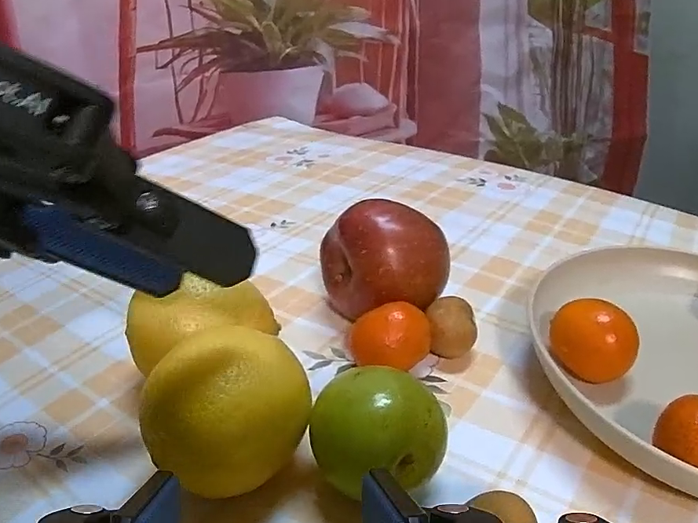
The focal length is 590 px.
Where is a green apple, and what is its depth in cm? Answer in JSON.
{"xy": [374, 418], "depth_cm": 17.6}
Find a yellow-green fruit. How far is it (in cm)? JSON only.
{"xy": [225, 404], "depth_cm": 17.7}
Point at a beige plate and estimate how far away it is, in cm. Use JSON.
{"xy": [670, 290], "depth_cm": 27.4}
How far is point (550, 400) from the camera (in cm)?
23.1
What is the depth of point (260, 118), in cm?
74.3
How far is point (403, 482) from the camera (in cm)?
17.7
